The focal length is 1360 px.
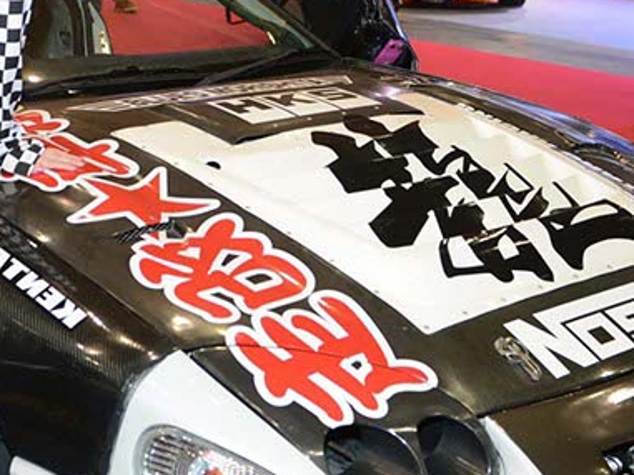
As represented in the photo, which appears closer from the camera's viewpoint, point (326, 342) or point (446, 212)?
point (326, 342)

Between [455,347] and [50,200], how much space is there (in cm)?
70

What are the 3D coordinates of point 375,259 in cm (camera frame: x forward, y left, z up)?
(224, -9, -3)

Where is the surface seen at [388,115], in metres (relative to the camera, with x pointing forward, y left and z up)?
(2.86, -0.15, 0.25)

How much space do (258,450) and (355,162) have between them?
85cm

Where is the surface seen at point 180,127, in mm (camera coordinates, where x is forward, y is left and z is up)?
(2632, 265, 214)

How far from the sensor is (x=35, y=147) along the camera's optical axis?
7.60ft

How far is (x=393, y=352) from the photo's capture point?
204 centimetres

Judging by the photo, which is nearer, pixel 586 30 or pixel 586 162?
pixel 586 162

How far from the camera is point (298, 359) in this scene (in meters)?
1.97

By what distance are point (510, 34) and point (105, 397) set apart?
28.9 feet

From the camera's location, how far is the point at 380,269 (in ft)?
7.27

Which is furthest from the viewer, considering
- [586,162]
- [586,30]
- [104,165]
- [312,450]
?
[586,30]

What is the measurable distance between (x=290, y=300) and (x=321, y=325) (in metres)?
0.07

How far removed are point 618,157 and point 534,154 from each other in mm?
254

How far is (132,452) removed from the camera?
1885mm

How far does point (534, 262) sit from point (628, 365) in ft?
0.87

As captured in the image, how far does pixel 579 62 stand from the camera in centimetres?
918

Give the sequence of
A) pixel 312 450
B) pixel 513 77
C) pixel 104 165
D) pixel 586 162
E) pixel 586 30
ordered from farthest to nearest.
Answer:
pixel 586 30 > pixel 513 77 > pixel 586 162 > pixel 104 165 > pixel 312 450

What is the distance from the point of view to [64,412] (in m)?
1.95

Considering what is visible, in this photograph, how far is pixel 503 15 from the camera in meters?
11.5

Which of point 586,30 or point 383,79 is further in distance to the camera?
point 586,30

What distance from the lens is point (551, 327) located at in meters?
2.18
